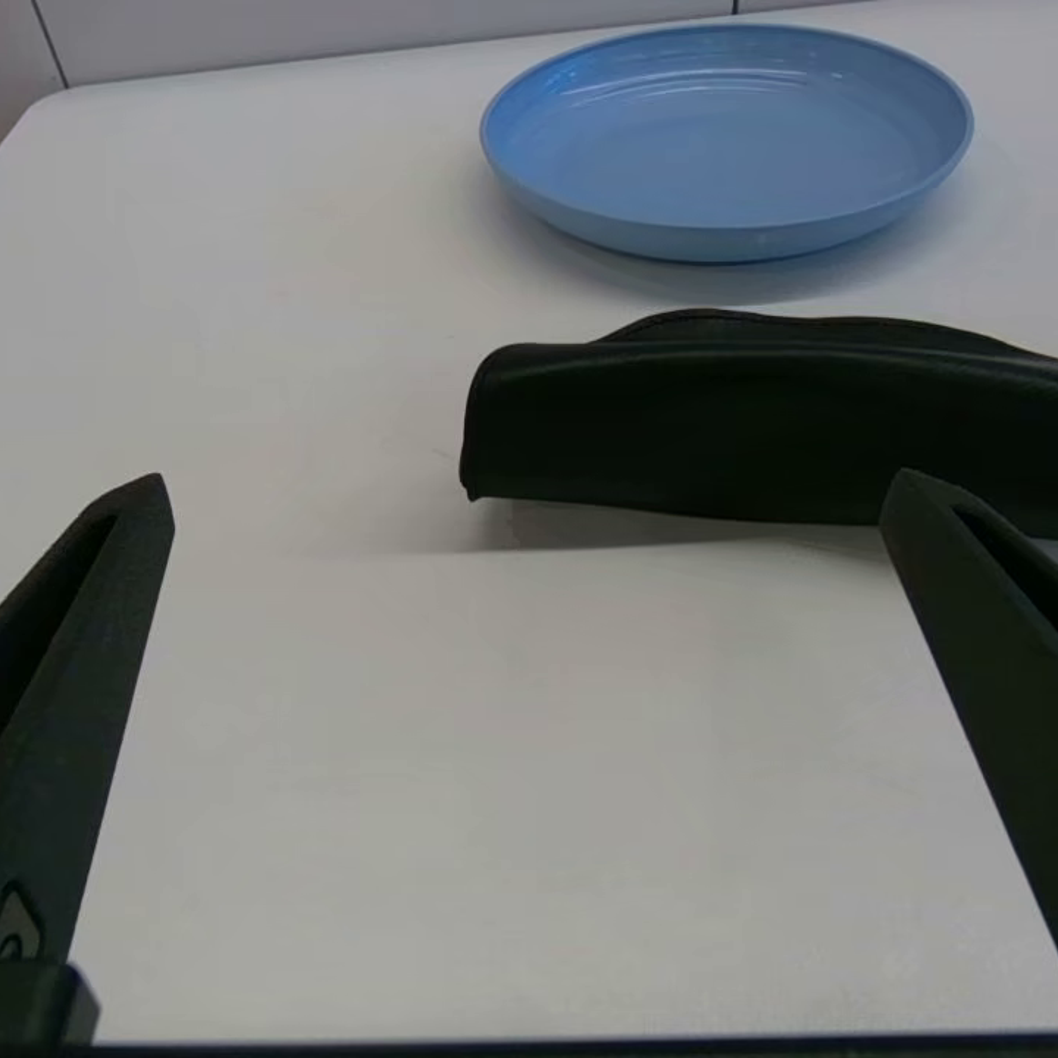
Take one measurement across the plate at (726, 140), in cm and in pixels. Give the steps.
True size ≈ 19.6 cm
Edges: (484, 150), (972, 138)
Size in pixels = √((972 − 484)² + (150 − 138)²) = 488 px
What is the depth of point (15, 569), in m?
0.292
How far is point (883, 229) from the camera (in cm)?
37.5
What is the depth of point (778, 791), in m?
0.217
